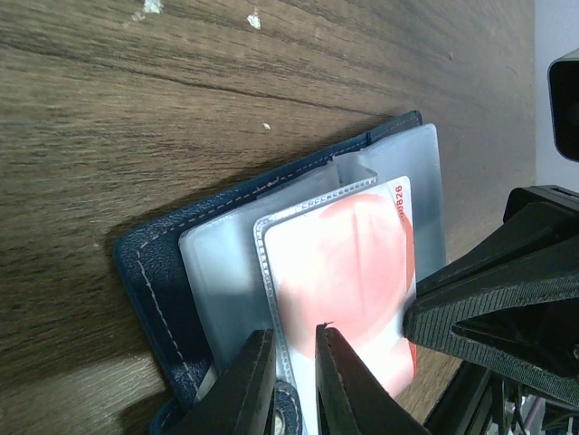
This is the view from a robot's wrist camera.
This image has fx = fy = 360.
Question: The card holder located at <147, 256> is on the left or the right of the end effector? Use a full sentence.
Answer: For alignment with the card holder located at <147, 256>, the direction of travel is left.

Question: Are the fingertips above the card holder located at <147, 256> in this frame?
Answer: No.

